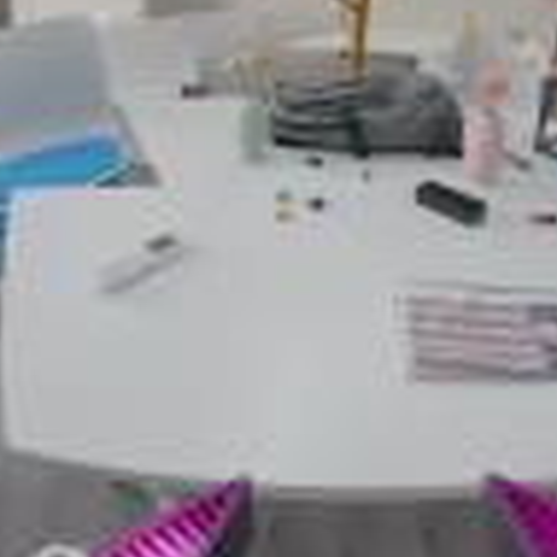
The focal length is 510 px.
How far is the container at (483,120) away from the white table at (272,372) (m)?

approx. 0.698 metres

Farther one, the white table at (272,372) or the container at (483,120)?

the container

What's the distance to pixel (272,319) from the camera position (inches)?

approx. 25.5 inches

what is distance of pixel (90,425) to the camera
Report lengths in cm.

approx. 50.4 centimetres

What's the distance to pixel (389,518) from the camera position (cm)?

approx. 119.1 centimetres

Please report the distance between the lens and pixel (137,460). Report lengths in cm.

approx. 47.1 centimetres

